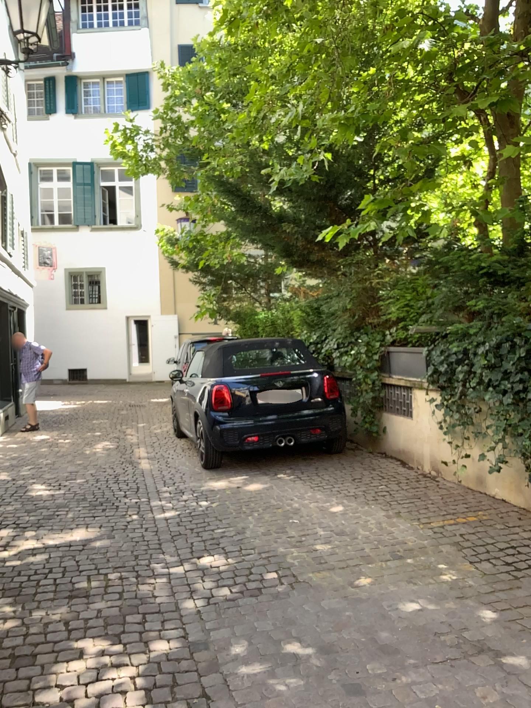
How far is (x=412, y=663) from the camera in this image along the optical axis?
250 centimetres

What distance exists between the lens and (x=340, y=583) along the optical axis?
3.34m

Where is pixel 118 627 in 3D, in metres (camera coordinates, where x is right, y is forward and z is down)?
(-0.73, 2.90, 1.36)

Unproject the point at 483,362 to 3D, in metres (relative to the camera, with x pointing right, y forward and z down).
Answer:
(1.68, 4.57, 0.08)

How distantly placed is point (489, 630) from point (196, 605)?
1464mm

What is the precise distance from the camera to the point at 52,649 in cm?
269

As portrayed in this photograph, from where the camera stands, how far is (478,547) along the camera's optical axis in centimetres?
378

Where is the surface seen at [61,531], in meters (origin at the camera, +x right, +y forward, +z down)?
(-1.54, 4.41, 1.34)

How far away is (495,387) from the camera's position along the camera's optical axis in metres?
4.54

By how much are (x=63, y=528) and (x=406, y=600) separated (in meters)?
2.66

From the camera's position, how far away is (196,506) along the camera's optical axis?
195 inches

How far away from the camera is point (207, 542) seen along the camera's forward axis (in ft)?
13.5

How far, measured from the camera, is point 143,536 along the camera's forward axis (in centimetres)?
426

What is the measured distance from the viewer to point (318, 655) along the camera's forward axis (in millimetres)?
2604
